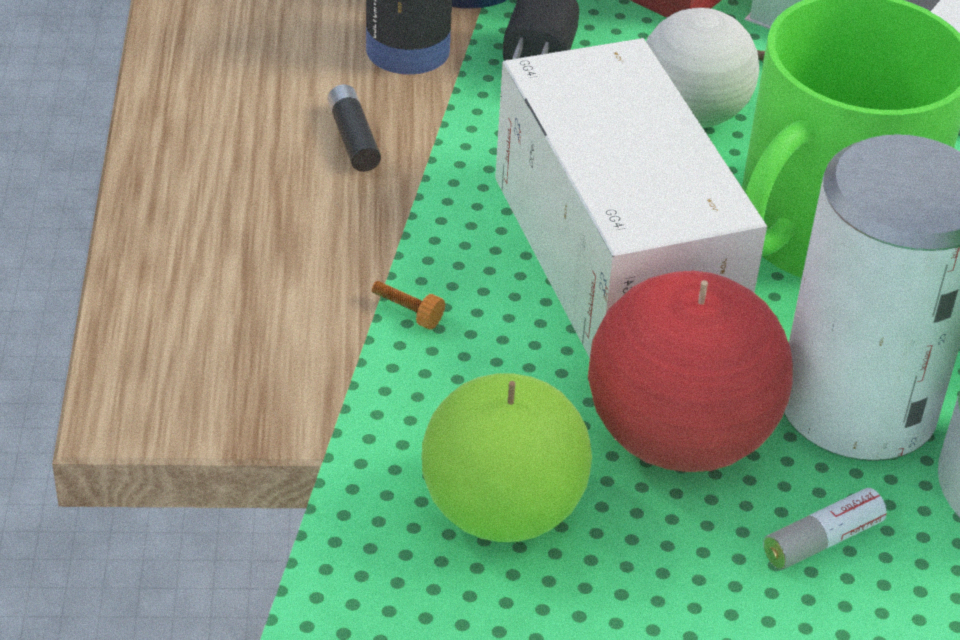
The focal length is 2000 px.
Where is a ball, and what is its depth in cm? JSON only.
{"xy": [707, 62], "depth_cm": 92.7}
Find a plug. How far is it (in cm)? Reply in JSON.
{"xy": [540, 28], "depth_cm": 97.0}
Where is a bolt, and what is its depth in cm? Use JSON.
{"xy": [423, 308], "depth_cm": 84.9}
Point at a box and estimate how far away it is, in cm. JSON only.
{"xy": [616, 179], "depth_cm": 82.8}
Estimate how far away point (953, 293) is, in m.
0.750
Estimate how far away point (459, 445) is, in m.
0.739
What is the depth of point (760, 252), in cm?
82.1
